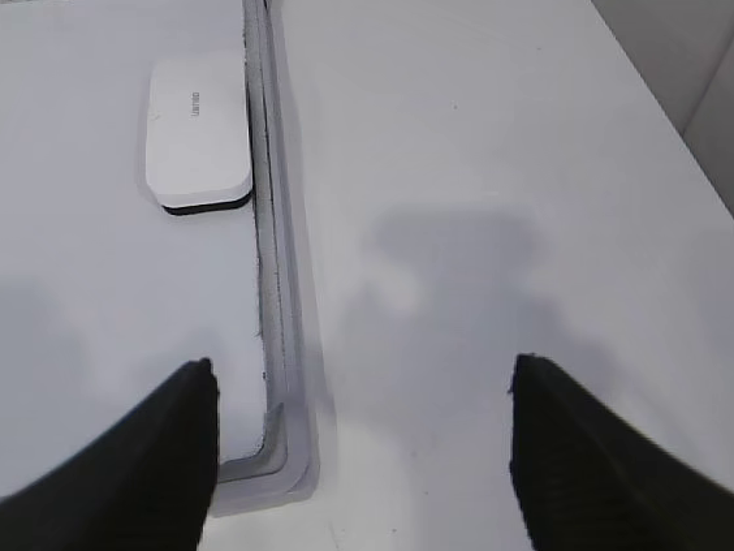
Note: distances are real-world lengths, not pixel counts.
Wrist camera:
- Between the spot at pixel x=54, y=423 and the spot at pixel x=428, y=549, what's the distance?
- 18.8 cm
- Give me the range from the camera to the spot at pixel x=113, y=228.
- 38.5 cm
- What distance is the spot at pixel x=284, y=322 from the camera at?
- 34.6 cm
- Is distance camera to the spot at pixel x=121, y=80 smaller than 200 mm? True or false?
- false
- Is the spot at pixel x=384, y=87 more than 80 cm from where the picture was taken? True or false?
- false
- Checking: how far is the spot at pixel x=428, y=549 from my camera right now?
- 28.6 cm
